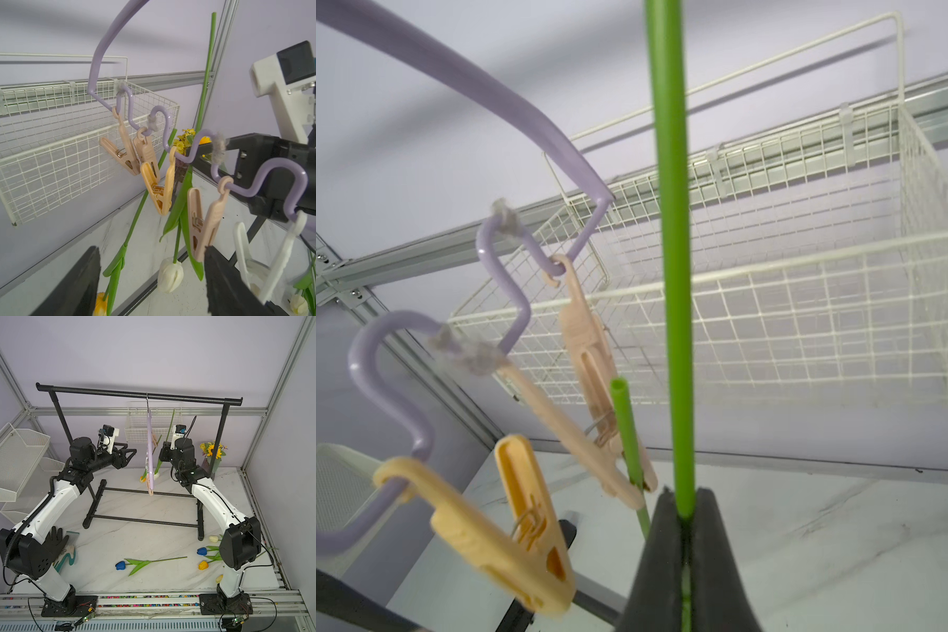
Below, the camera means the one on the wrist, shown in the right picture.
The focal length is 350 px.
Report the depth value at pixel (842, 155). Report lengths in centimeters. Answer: ~21.6 cm
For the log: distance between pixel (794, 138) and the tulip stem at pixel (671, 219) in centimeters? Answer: ~22.0 cm
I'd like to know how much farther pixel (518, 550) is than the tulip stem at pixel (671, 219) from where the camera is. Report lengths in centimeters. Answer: ~6.9 cm
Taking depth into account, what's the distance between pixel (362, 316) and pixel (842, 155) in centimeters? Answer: ~70.7 cm
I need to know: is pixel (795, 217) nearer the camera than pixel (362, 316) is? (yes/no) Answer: Yes
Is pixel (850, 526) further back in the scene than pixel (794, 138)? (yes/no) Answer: Yes
